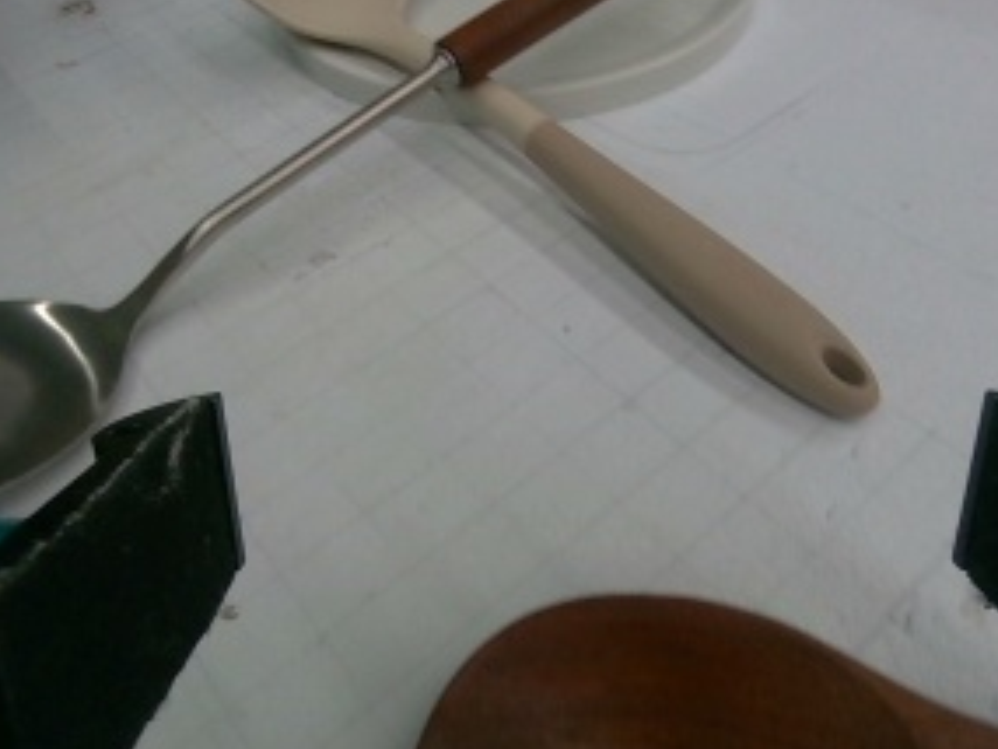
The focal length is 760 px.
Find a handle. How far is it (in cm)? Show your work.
Pixel: (747, 309)
Endpoints: (677, 300), (724, 239)
Size in the image = sqrt((724 - 677)**2 + (300 - 239)**2) = 77 px
Physical size ~ 2.1 cm
Distance = focal length * physical size / size in the image = 760 * 2.1 / 77 = 20.7 cm
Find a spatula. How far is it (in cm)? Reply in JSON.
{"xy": [337, 8], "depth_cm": 30.3}
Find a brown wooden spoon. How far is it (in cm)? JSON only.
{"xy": [642, 701], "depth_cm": 14.4}
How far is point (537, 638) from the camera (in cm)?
15.0
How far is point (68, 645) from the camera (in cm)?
6.1
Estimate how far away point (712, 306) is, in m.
0.202
